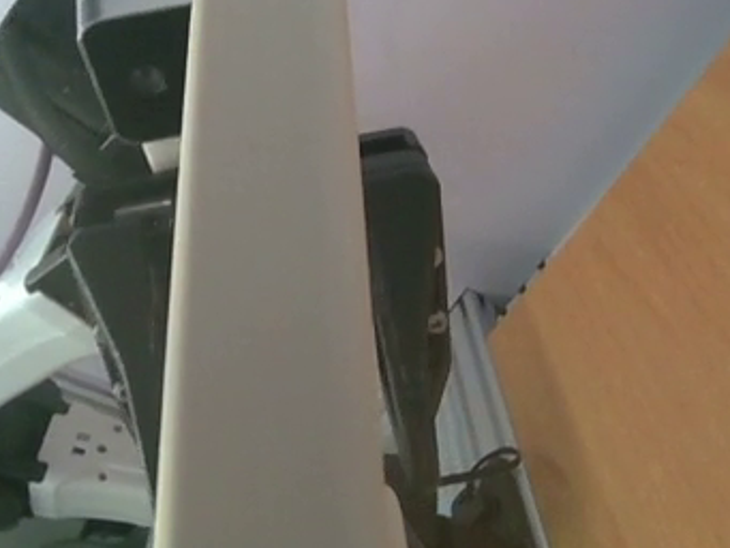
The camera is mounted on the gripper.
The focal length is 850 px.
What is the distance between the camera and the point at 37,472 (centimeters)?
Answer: 50.2 centimeters
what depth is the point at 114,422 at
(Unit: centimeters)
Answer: 53.9 centimeters
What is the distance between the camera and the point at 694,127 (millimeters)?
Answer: 644 millimeters
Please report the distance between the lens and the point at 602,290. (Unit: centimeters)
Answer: 66.5 centimeters
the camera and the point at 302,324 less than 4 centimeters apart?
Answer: No
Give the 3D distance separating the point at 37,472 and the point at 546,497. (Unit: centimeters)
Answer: 35.4 centimeters
